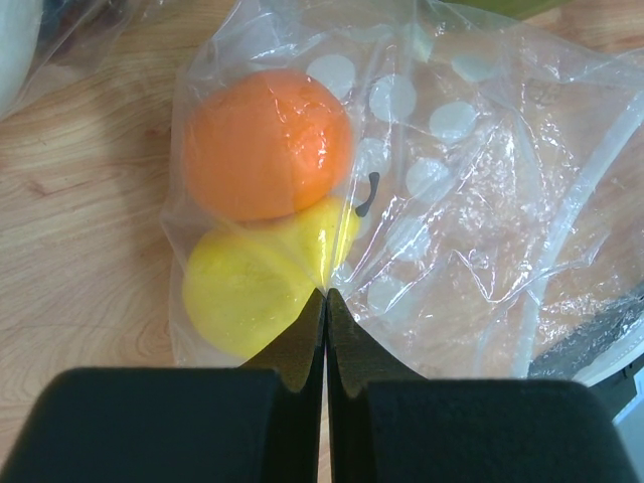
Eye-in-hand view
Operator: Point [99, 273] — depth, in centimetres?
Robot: 20.0 centimetres.
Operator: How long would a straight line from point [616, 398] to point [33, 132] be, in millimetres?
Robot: 558 millimetres.
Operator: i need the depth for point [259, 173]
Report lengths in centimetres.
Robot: 15.7 centimetres.
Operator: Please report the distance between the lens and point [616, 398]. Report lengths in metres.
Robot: 0.423 metres.
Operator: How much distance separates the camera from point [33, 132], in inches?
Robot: 7.2 inches.
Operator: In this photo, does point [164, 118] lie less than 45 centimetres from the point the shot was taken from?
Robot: Yes.
